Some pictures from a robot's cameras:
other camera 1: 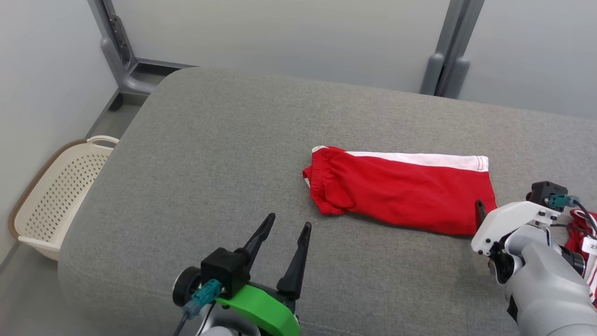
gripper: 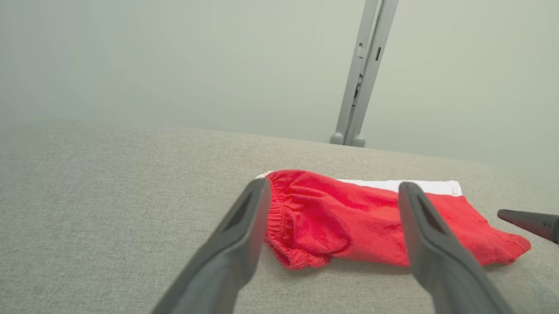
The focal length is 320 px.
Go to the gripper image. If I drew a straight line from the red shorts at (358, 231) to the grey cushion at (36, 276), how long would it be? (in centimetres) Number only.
27.2
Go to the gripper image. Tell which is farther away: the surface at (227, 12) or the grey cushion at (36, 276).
surface at (227, 12)
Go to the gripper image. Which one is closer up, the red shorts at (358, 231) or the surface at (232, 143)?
red shorts at (358, 231)
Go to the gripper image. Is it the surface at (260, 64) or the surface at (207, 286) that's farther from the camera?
surface at (260, 64)
